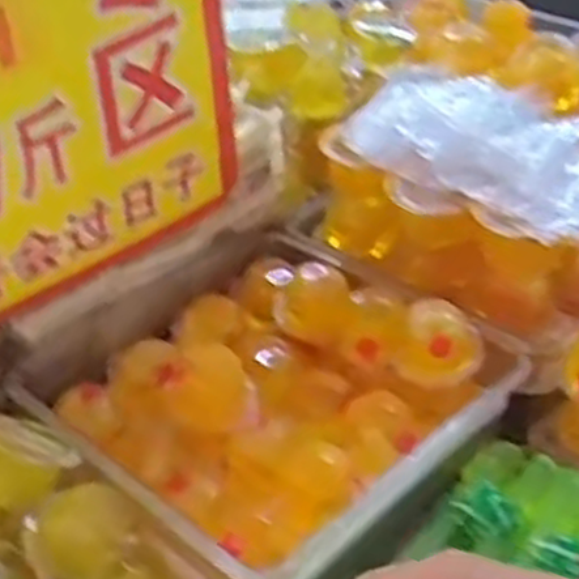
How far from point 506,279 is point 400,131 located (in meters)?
0.155

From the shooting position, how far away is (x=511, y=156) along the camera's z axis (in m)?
0.770

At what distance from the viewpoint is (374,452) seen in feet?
2.371

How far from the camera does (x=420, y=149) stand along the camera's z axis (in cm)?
80.8

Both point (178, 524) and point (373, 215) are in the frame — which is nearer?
point (178, 524)

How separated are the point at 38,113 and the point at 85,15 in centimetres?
7.0

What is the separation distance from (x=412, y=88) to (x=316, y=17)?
0.805 feet

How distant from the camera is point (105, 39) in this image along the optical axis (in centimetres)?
63.4

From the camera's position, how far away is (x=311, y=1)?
3.398 feet

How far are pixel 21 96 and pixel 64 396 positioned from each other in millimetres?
263

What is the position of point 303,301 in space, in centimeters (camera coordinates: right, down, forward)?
(1.2, 1.0, 81.6)

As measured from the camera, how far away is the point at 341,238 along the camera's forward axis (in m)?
0.919

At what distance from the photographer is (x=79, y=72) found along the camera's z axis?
0.631 metres

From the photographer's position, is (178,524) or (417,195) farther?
(417,195)

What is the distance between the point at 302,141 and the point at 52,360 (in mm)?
332

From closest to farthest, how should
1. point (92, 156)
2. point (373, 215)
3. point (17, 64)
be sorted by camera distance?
point (17, 64)
point (92, 156)
point (373, 215)

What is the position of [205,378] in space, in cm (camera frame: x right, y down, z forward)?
(-6.5, 6.8, 74.8)

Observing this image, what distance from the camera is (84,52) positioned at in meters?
0.627

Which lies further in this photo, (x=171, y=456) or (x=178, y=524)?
(x=171, y=456)

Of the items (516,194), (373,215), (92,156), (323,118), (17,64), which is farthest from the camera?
(323,118)

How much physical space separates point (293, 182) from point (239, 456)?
321 millimetres

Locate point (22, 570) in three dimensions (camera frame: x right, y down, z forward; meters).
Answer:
(-0.176, 0.185, 0.643)

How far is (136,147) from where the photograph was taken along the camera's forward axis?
2.322 feet
